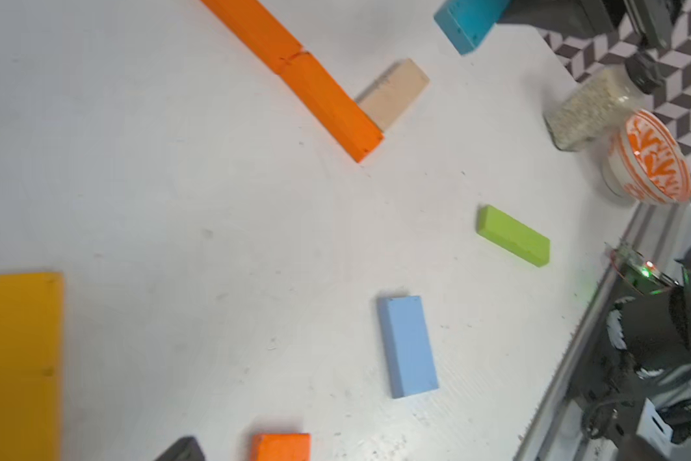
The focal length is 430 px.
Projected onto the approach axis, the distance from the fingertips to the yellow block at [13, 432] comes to 6.0 centimeters.
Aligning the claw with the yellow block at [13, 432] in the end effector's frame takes 15.8 centimeters left and 7.8 centimeters down.
